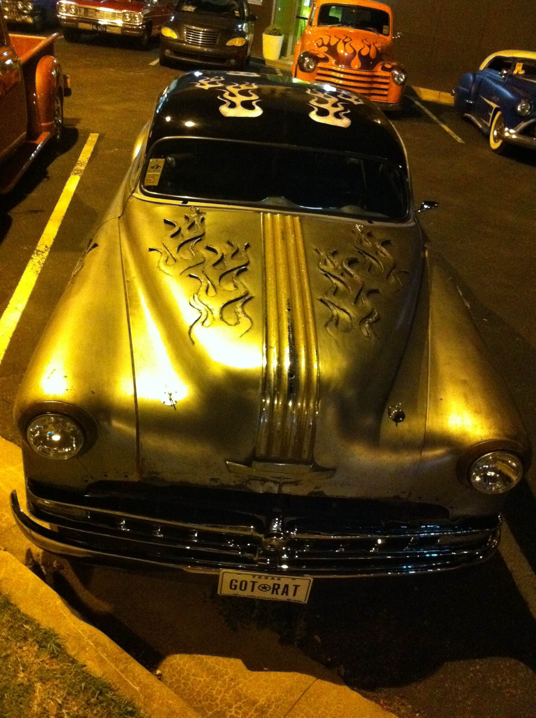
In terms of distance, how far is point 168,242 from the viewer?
309cm

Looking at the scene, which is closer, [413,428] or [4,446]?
[413,428]

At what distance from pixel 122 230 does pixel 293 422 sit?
1.66 meters

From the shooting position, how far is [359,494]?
2.43 metres

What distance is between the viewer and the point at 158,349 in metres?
2.59

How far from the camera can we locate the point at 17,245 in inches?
218

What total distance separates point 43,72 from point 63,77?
852 mm

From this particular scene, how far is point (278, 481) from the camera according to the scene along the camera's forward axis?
2365mm

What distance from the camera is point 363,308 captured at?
2.85 metres

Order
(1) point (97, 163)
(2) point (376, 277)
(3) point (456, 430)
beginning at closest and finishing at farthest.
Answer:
(3) point (456, 430) < (2) point (376, 277) < (1) point (97, 163)

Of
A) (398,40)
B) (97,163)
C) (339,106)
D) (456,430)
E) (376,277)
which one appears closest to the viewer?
(456,430)

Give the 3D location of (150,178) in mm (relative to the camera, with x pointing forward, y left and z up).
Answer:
(3564, 684, 1053)

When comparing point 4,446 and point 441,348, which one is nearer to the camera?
point 441,348

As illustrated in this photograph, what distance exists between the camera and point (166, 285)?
9.39 feet

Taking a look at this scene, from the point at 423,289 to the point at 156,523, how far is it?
1870 mm

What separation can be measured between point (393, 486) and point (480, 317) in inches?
131

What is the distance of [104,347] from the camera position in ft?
8.39

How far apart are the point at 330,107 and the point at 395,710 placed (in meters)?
3.43

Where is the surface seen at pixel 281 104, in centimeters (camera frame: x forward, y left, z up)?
(390, -8, 162)

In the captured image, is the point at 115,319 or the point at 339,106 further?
the point at 339,106

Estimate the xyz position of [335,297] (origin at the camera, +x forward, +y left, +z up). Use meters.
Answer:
(2.85, -0.31, 0.29)

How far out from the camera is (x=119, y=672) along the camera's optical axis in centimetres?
233

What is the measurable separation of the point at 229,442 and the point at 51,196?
511 centimetres
